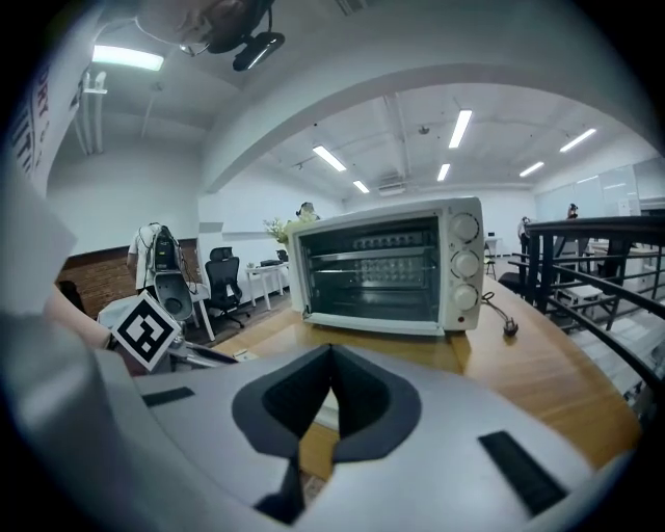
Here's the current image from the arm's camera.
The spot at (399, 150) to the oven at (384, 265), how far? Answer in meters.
4.74 m.

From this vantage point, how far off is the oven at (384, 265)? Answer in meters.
0.51 m.

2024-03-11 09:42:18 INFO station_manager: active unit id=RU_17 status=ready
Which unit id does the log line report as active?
RU_17

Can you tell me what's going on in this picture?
A gripper with dark fingertips points toward a pale countertop appliance on a wooden table in a bright, white-walled office, with people and furniture in the background.

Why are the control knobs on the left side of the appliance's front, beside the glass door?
The knobs are actually on the right side of the front, not the left.

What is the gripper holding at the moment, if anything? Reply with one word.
Nothing

